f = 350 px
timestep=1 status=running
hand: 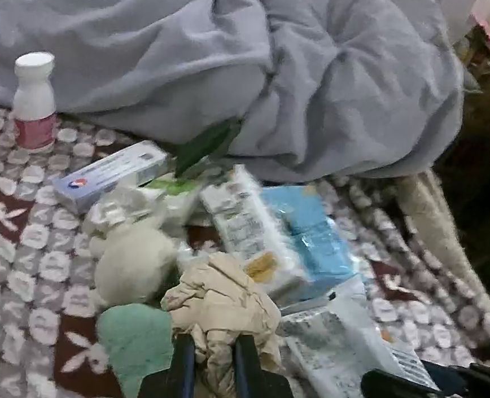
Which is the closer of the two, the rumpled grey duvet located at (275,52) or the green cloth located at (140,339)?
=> That would be the green cloth.
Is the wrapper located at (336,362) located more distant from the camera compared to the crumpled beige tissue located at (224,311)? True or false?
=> true
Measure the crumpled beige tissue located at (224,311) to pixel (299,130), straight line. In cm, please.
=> Just about 28.2 cm.
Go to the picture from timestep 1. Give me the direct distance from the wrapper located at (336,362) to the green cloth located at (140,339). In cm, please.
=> Approximately 12.1 cm.
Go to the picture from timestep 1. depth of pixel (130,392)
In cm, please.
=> Roughly 16.3 cm.
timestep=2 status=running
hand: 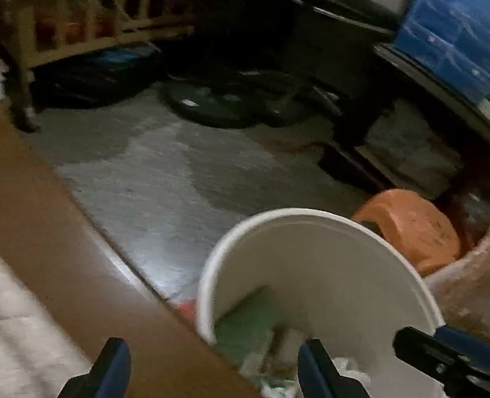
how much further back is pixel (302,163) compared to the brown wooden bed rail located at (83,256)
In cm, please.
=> By about 90.4 cm.
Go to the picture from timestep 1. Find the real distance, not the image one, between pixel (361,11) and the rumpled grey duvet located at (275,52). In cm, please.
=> 12.5 cm or so.
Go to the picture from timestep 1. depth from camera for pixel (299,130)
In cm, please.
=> Approximately 37.2 cm.
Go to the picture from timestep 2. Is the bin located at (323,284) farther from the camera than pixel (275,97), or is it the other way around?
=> pixel (275,97)
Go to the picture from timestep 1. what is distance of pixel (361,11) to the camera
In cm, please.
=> Approximately 35.9 cm.
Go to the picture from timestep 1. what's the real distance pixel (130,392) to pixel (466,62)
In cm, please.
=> My estimate is 133.5 cm.
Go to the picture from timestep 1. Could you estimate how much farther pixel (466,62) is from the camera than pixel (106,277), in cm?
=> That's about 77.4 cm.
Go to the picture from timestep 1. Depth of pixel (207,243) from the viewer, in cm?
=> Maybe 30.2 cm.
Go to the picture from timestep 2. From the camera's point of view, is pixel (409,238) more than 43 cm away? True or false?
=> true
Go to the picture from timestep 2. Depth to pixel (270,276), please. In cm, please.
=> 41.5 cm, roughly.
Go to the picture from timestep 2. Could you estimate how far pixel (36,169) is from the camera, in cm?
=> About 20.9 cm.
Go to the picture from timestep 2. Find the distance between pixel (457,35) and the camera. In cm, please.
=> Around 66.5 cm.
